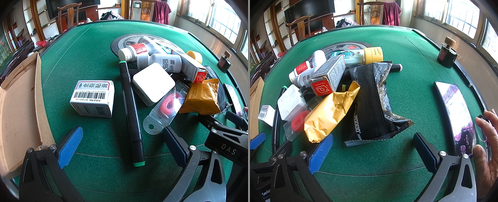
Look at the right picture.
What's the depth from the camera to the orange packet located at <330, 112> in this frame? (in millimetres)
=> 87mm.
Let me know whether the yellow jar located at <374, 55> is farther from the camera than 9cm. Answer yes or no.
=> Yes.
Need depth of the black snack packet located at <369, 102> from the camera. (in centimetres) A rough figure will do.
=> 10cm.
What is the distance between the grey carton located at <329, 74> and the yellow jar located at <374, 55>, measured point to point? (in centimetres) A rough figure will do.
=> 10cm.
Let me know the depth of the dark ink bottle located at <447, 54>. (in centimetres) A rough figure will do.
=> 18cm.
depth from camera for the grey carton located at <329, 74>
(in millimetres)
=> 95mm.
